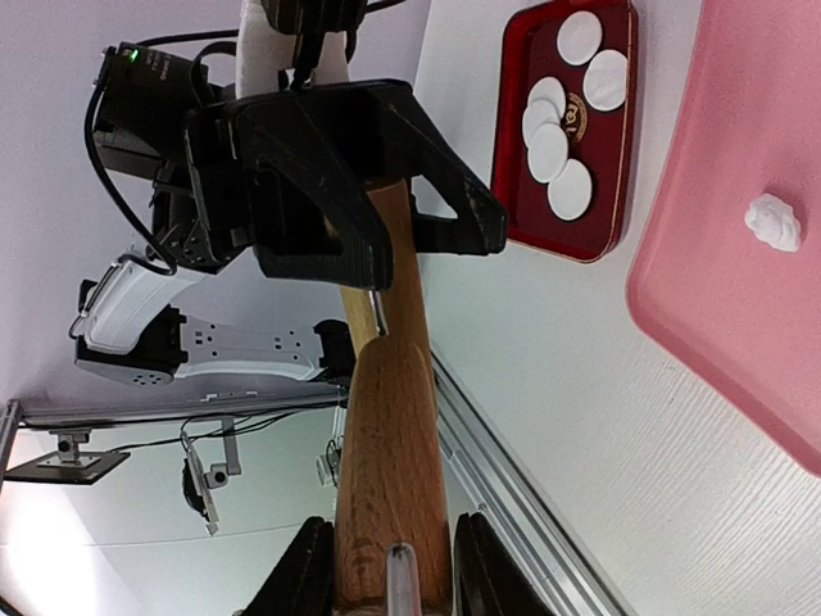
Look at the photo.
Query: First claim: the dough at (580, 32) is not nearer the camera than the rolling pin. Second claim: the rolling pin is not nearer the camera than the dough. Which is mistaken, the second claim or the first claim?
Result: The second claim
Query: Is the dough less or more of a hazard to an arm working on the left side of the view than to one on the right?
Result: Less
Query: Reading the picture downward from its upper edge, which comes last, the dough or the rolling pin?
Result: The rolling pin
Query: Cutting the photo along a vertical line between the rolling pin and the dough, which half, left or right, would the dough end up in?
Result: Right
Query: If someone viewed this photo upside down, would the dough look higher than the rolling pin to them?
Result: No
